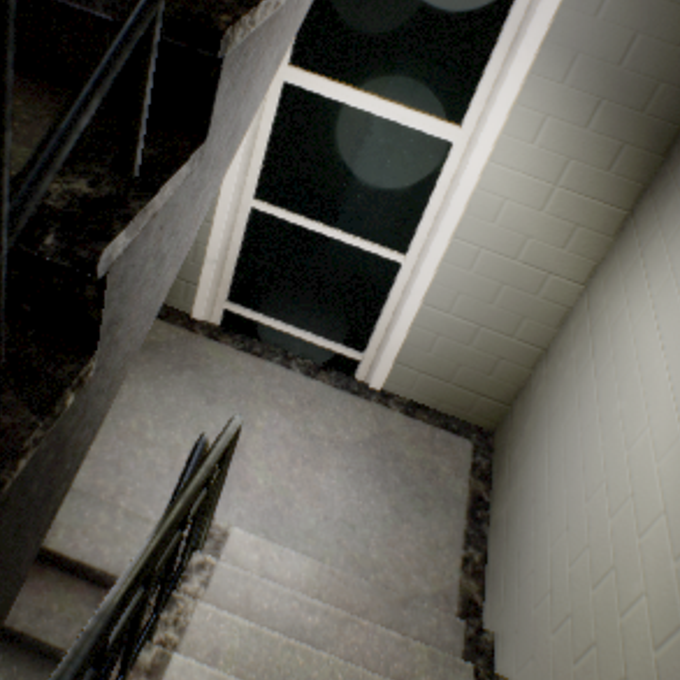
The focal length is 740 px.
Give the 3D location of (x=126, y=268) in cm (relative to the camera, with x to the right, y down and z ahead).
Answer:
(-27, -10, 92)

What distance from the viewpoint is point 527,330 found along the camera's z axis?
4.42 metres

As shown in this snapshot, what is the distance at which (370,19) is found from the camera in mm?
3661

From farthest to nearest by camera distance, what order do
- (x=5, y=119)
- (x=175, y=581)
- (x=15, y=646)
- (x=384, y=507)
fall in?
(x=384, y=507) → (x=15, y=646) → (x=175, y=581) → (x=5, y=119)

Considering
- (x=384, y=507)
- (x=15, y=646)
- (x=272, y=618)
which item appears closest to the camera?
(x=272, y=618)

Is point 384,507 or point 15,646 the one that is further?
point 384,507

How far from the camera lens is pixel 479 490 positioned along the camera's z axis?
4.57 m

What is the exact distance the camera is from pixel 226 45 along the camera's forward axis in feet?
3.15

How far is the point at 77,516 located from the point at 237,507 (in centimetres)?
80

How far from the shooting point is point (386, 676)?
3.22 meters

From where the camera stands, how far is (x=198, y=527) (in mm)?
3092

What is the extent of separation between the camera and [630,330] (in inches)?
131

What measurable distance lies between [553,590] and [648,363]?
101cm

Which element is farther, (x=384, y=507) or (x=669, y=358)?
(x=384, y=507)

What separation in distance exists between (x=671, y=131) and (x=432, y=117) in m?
1.17

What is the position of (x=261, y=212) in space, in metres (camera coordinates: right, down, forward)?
(-0.50, -0.81, 4.53)

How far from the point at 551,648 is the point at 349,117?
8.87ft

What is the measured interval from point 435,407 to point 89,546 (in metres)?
2.31

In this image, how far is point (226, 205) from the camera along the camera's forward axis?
430cm

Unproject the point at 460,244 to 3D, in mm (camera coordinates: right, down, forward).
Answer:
(670, -555, 4157)

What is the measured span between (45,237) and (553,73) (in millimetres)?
3201

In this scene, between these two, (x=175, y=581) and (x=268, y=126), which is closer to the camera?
(x=175, y=581)

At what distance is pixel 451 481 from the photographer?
455 centimetres
